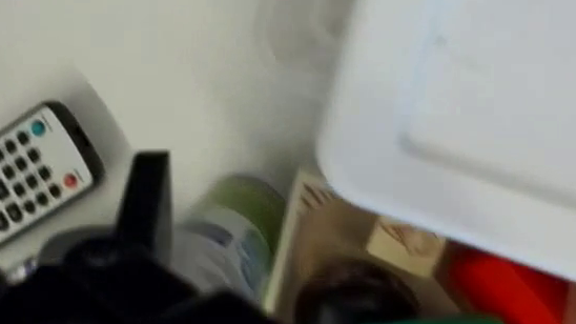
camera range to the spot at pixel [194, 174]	38.8 cm
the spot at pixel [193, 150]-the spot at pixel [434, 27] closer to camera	the spot at pixel [434, 27]
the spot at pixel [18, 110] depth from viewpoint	40.0 cm
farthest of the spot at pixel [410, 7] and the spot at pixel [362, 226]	the spot at pixel [362, 226]
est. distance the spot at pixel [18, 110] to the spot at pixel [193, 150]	9.9 cm
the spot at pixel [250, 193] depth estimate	35.6 cm
